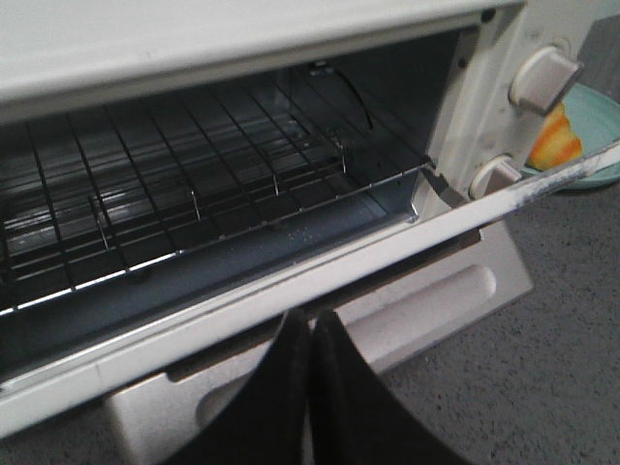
Q1. Kindly provide the distance between pixel (604, 122) and pixel (284, 430).
[A] 34 centimetres [B] 50 centimetres [C] 24 centimetres [D] 72 centimetres
A1. B

Q2. need distance pixel (372, 330) to pixel (515, 447)
[A] 21 centimetres [B] 10 centimetres [C] 5 centimetres [D] 46 centimetres
A2. B

Q3. Which is the more distant of pixel (159, 406) and pixel (372, 330)?
[A] pixel (159, 406) [B] pixel (372, 330)
A3. B

Q4. I want to know how far pixel (515, 447) is from the camera.
[A] 51 centimetres [B] 25 centimetres
A4. B

Q5. Depth of pixel (284, 430) from the viewer?
[A] 3 centimetres [B] 7 centimetres [C] 4 centimetres
A5. B

